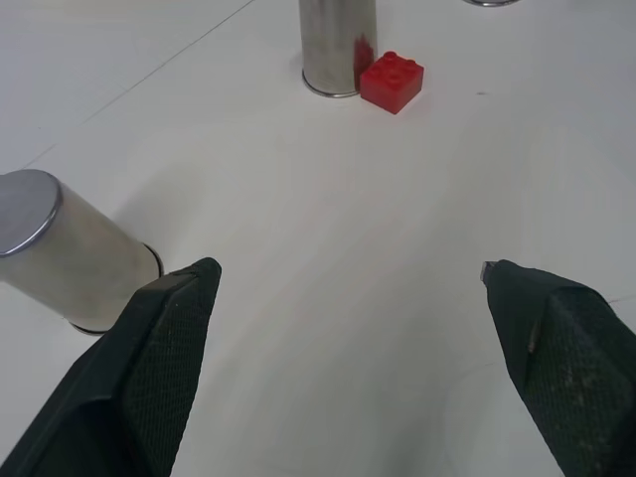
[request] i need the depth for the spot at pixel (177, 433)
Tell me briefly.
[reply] The camera sees the spot at pixel (177, 433) at a depth of 0.072m.
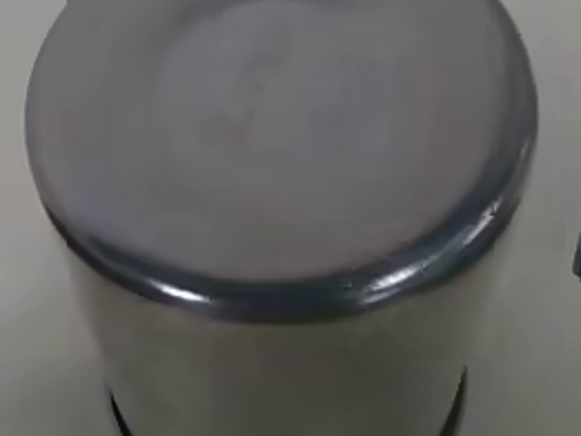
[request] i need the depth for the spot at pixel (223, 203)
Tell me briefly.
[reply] The camera sees the spot at pixel (223, 203) at a depth of 0.079m.
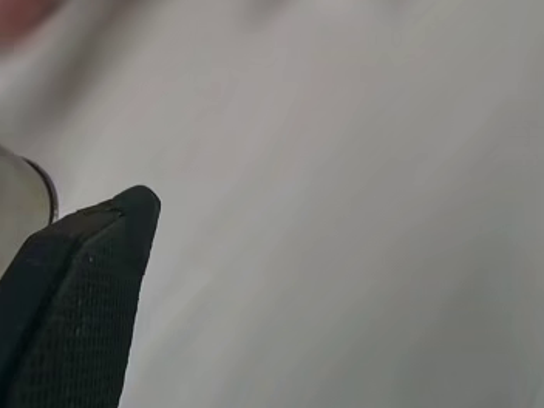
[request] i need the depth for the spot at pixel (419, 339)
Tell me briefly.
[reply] The camera sees the spot at pixel (419, 339) at a depth of 0.183m.
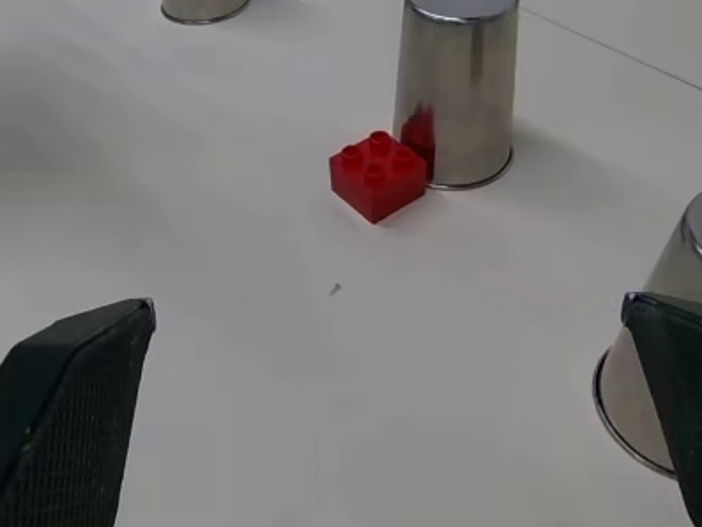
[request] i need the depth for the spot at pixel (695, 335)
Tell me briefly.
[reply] The camera sees the spot at pixel (695, 335) at a depth of 0.087m.
